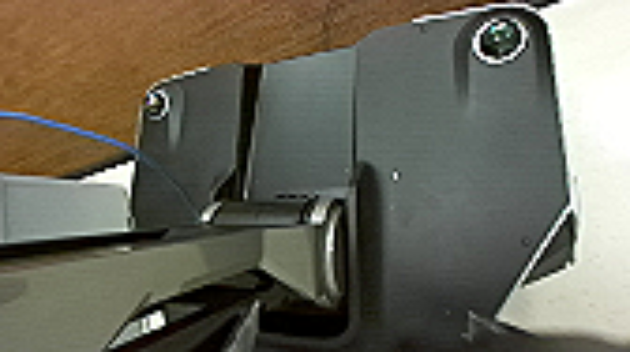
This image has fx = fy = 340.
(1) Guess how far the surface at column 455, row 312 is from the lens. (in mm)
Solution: 379
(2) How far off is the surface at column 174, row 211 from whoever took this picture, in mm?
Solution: 550
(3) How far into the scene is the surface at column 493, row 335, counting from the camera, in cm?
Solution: 9.6
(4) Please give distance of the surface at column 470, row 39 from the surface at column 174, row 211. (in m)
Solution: 0.494
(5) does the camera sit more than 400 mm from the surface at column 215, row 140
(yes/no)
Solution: Yes.
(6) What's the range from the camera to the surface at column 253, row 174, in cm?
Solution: 53.4
